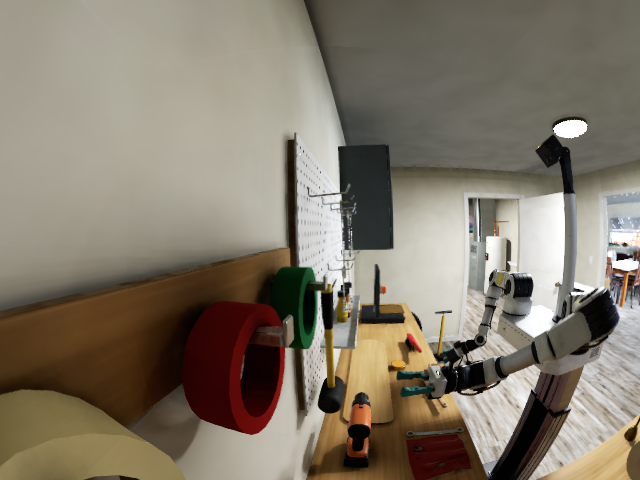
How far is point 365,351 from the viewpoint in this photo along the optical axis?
1.333 metres

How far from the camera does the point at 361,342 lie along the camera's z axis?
4.787 feet

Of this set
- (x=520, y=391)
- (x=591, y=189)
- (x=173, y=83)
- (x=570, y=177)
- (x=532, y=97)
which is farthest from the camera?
(x=591, y=189)

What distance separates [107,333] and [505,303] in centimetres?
110.0

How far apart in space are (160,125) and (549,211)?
11.635 feet

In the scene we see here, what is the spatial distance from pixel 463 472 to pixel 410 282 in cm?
280.3

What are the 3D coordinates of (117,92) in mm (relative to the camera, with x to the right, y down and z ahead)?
(-129, -94, 100)

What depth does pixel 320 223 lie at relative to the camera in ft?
2.251

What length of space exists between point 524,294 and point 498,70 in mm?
1094

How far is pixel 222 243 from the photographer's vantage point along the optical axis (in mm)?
243

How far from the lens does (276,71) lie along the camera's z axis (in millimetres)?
383

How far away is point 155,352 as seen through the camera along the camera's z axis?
121 millimetres

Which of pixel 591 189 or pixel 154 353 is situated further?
pixel 591 189

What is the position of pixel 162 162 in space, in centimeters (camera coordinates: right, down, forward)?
(-11.9, -5.8, 15.4)

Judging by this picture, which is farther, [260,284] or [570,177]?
[570,177]

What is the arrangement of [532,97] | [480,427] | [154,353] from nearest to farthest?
[154,353], [532,97], [480,427]

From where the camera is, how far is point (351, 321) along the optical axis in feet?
2.700

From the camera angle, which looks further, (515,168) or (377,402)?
(515,168)

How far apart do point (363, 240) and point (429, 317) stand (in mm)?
2297

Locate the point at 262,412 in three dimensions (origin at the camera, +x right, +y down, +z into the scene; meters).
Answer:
(-0.045, 0.136, 0.158)

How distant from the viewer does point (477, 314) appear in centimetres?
382.7

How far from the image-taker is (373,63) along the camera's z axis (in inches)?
38.21

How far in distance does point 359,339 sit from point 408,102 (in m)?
1.583
